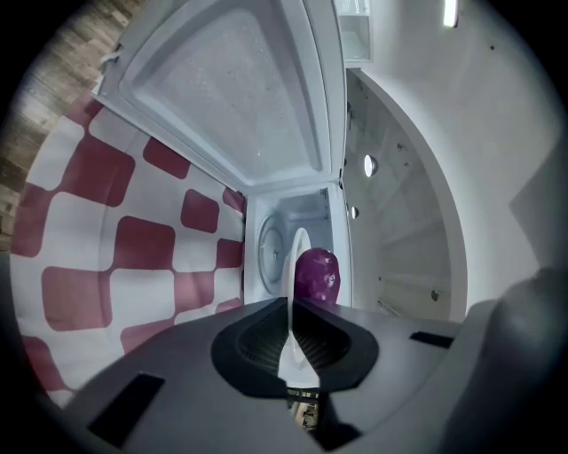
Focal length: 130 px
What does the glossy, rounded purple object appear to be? An eggplant
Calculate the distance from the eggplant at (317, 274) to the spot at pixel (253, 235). About 23.1 cm
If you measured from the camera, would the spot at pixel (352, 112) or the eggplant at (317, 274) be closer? The eggplant at (317, 274)
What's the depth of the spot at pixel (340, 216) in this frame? About 26.6 cm
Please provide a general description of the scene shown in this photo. A wide-angle view shows a dark gripper holding a thin white object, with a glossy purple item beside it, in front of an open white appliance or compartment. A red and white checkered surface lies on one side, and a pale curved surface is on the other. Part of a wood-patterned floor is visible in a corner.
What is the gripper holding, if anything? A thin white object, apparently a plate
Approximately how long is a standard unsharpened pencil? About 19 centimetres
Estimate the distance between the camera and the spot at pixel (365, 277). About 475.5 cm
